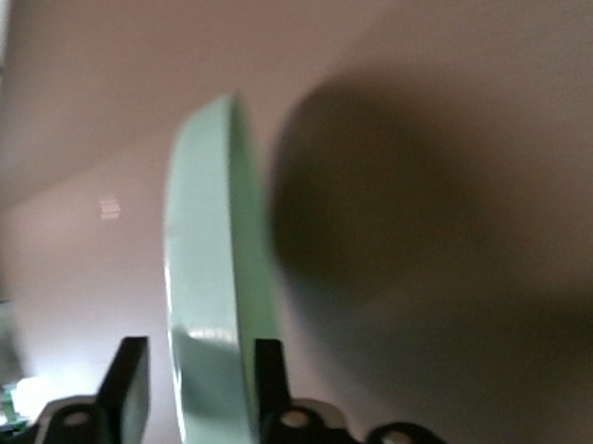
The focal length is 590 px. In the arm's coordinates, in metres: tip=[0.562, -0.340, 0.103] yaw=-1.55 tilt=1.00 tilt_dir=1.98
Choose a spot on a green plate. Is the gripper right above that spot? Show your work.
Green plate: at (215, 295)
Spot straight below the gripper: (207, 368)
Offset right in the image ≈ -0.010 m
Offset up in the image ≈ 0.014 m
Image right, in the arm's axes = (cos(yaw), sin(yaw)) = (cos(-1.55), sin(-1.55)) = (0.021, -1.000)
Image up, in the arm's axes = (-sin(yaw), cos(yaw)) = (1.000, 0.021)
Move = offset right × image right + offset up × image up = -0.010 × (0.021, -1.000) + 0.014 × (1.000, 0.021) = (0.014, 0.010) m
Goal = tip + move = (0.562, -0.340) + (0.014, 0.010) = (0.576, -0.330) m
Length of the move = √(0.014² + 0.010²) = 0.017 m
Lined up (within 0.02 m)? 0.017 < 0.02, so yes
